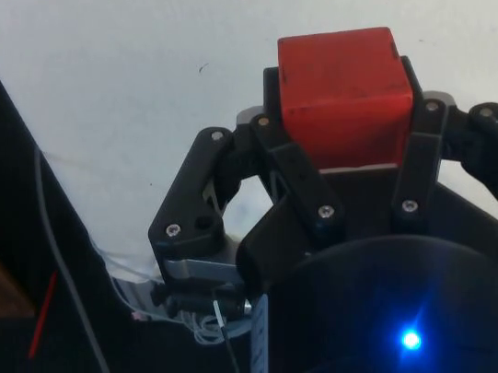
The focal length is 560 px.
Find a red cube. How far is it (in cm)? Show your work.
Location: (342, 87)
Opposite edges: (281, 105), (412, 95)
Apparent size = √((412 − 281)² + (105 − 95)²) = 131 px
Real size ≈ 4.1 cm
Depth = focal length × real size ÷ apparent size = 560 × 4.1 ÷ 131 = 17.5 cm
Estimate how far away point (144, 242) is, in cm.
84.3
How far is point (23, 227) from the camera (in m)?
1.05
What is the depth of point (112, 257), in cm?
87.1
